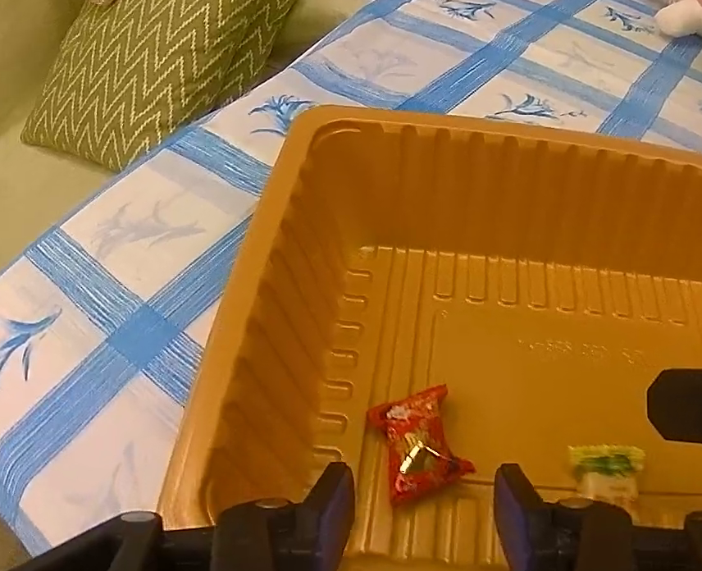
I need the actual distance from the point at (x=537, y=20) to the point at (x=594, y=528), not the on-screen one. Use centimetres. Return JSON.
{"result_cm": 50.8}
From the camera's point of view, is the point at (x=290, y=290) more than 30cm away? Return JSON.
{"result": false}
If I'm looking through this camera, how far away is the point at (x=594, y=528), in centimetres? Return JSON.
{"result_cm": 8.5}
